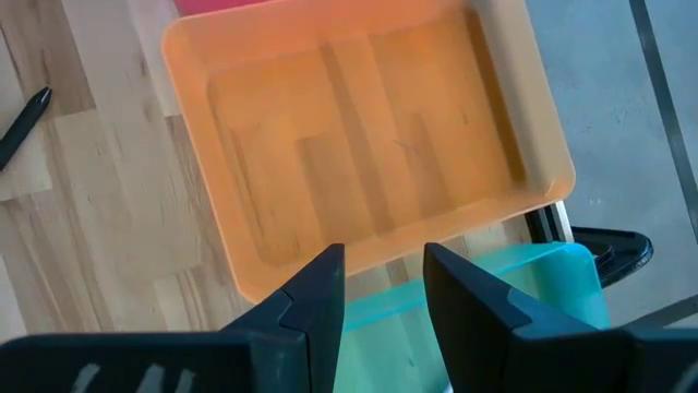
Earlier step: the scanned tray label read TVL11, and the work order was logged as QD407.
What's the range from the camera to the spot at column 204, row 305, in centimetres? Digits only.
Answer:
27.7
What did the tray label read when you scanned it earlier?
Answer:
The tray label read TVL11.
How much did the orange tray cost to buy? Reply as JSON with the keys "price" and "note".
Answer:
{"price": null, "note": "I can't tell the price of the orange tray from a photo."}
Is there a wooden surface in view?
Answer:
Yes, a light wood-patterned surface is visible.
the spot at column 598, row 50 further from lens than the teal bin near column 545, row 289
Answer:
yes
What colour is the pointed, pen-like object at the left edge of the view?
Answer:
Black
Given 16 cm, is the spot near column 360, row 142 nearer the camera than that?
Answer:
no
